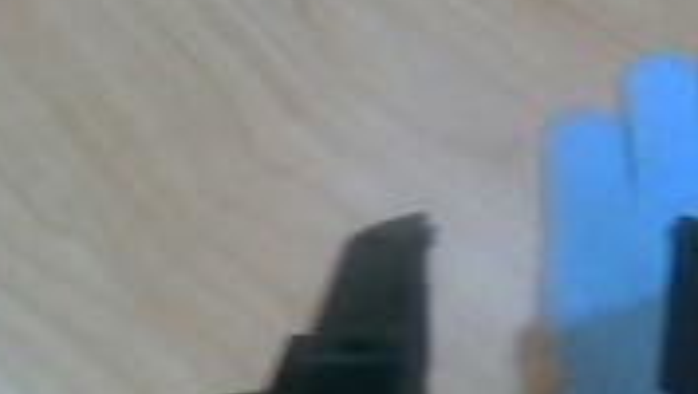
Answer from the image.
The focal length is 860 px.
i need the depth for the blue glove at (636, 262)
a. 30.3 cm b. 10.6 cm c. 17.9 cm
c
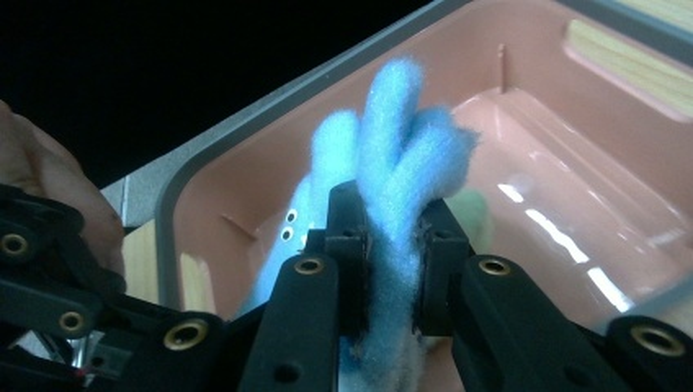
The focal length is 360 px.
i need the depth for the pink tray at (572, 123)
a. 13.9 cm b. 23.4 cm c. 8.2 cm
b
